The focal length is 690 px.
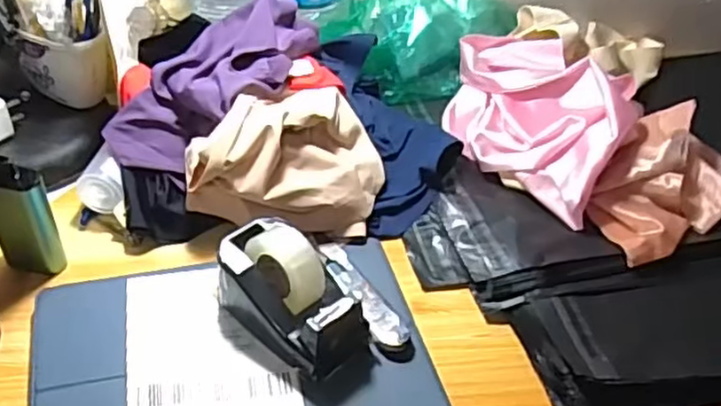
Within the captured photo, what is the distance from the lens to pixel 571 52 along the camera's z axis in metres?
0.615

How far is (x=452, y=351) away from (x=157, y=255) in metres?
0.218

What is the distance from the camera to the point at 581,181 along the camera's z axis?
1.668 feet

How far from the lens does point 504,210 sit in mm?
528

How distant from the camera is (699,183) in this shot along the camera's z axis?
536mm

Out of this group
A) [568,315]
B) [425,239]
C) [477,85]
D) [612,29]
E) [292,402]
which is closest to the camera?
[292,402]

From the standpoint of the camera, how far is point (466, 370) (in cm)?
44.5

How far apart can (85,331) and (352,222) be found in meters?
0.195

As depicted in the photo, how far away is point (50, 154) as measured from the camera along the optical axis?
1.666 feet

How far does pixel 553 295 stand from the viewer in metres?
0.475

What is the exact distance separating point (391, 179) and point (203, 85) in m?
0.162

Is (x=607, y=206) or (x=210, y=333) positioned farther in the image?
(x=607, y=206)

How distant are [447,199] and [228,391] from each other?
9.01 inches

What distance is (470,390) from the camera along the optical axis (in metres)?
0.434

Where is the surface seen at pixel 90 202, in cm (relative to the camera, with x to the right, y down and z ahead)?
(-20.3, 0.0, 50.0)

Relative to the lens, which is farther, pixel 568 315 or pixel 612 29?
pixel 612 29

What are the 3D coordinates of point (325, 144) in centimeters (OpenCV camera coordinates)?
(-2.6, -4.2, 50.3)

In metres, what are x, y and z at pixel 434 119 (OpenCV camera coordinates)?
(0.061, -0.070, 0.592)

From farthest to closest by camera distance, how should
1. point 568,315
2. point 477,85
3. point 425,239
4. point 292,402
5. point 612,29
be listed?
1. point 612,29
2. point 477,85
3. point 425,239
4. point 568,315
5. point 292,402

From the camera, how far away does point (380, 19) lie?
0.579 metres

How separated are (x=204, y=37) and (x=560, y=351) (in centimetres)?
33.9

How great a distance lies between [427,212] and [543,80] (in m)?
0.146

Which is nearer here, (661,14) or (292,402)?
(292,402)
